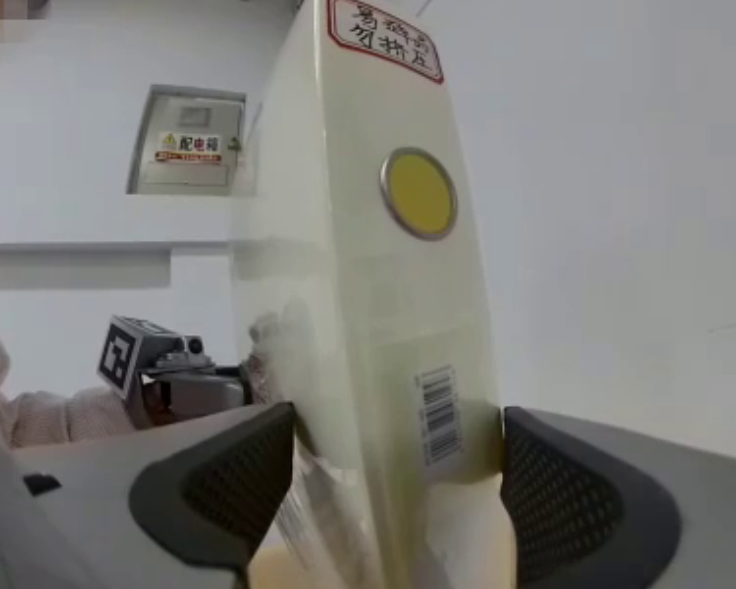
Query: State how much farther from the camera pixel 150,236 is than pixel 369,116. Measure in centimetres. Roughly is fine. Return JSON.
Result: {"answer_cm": 93}
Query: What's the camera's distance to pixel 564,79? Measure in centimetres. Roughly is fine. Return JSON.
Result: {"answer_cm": 42}
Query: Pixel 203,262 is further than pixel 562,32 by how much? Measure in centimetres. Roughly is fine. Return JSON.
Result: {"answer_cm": 72}
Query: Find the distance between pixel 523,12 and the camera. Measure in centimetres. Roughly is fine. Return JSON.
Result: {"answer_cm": 45}
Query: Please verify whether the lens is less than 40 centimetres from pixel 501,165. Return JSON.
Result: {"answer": false}
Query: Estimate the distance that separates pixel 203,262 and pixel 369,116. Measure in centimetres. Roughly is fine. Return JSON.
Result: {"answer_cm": 122}
